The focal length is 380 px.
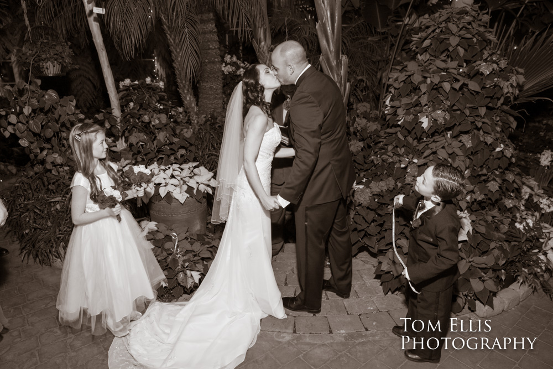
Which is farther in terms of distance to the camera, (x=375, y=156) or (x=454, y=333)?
(x=375, y=156)

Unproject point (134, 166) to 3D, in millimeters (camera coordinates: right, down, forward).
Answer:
(-1510, -188, 4043)

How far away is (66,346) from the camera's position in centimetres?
314

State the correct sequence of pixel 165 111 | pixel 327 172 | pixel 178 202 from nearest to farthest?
pixel 327 172 → pixel 178 202 → pixel 165 111

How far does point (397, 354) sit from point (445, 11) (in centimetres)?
324

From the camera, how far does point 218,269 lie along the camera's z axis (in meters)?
3.42

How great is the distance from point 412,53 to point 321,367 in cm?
328

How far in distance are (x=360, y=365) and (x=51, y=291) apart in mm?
3200

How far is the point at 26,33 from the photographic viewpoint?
5.98 m

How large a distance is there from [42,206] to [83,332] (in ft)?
7.63

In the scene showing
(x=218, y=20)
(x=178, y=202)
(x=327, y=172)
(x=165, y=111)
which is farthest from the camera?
(x=218, y=20)

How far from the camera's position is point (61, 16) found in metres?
5.65

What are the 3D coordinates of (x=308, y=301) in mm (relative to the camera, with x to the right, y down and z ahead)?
(285, 1046, 3406)

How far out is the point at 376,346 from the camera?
3066 millimetres

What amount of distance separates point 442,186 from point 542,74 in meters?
2.54

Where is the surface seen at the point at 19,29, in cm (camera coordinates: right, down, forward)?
(-465, -280, 687)

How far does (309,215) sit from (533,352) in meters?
2.03

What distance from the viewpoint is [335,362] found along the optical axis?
2.91 m

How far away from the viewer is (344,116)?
3.20m

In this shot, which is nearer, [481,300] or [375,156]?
[481,300]

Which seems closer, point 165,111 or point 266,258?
point 266,258

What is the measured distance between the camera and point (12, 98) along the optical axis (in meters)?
4.21

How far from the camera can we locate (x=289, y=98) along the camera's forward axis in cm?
410
